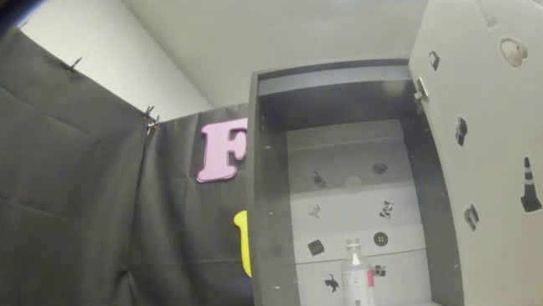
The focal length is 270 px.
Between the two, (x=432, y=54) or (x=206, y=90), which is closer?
(x=432, y=54)

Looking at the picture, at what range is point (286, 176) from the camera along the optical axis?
767 mm

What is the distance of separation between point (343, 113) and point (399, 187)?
0.293 m

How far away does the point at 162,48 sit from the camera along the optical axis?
7.231ft

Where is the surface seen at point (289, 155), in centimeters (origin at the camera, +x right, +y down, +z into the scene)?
(5.7, 0.7, 84.5)

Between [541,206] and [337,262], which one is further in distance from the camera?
[337,262]

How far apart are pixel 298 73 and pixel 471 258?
0.563m

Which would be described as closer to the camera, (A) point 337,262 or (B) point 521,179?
(B) point 521,179

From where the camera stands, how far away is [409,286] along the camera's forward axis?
1.728ft

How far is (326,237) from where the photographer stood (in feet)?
2.191

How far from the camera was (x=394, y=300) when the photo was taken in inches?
20.47

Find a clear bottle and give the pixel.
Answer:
(359, 286)

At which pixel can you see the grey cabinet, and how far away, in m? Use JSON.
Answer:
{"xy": [266, 244], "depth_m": 0.476}

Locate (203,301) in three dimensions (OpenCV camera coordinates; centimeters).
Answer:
(-28.4, 58.2, 81.5)

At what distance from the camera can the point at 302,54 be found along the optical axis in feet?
7.842

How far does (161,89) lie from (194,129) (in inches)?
43.78

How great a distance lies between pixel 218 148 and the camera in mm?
1204

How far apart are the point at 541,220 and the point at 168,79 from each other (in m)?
2.584

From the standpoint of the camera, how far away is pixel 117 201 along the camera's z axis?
1.030 meters
